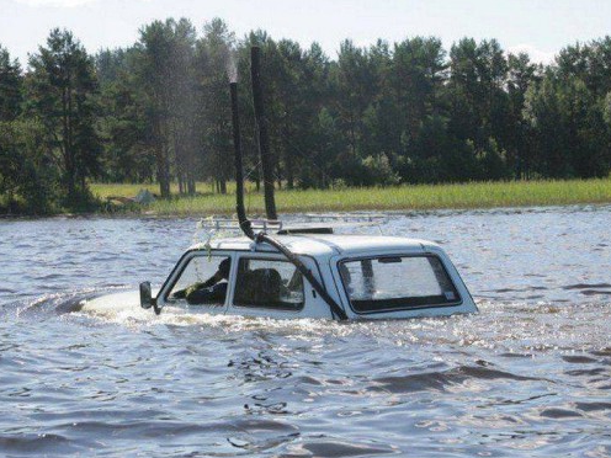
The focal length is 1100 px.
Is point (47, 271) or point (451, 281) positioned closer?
point (451, 281)

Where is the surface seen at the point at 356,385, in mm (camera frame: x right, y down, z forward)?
(418, 1283, 8998)

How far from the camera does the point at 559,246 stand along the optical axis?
1095 inches

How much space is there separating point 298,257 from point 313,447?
3.19m

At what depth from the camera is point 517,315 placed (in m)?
11.9

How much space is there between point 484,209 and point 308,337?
40.6m

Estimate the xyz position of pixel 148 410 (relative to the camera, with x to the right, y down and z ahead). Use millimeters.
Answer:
(-1214, 1405, 8554)

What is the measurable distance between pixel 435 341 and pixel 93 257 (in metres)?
21.4

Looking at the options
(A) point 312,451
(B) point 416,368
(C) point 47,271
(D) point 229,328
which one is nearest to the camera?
(A) point 312,451

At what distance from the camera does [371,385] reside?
8.94m

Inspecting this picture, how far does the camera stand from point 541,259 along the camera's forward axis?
24319 millimetres

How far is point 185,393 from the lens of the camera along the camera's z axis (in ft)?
30.0

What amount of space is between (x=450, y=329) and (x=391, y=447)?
3326 mm

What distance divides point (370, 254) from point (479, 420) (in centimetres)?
278

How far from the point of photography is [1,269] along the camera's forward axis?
1048 inches

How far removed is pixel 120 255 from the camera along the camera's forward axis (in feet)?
101

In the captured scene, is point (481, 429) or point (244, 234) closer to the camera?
point (481, 429)

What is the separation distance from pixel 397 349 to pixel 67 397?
2.94 meters

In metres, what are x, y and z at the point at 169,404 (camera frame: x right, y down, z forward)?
(-1.08, 1.39, 8.77)

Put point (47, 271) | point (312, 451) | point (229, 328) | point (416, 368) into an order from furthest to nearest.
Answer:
point (47, 271) > point (229, 328) > point (416, 368) > point (312, 451)

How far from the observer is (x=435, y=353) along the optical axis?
32.1ft

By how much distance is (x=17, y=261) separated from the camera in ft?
96.4
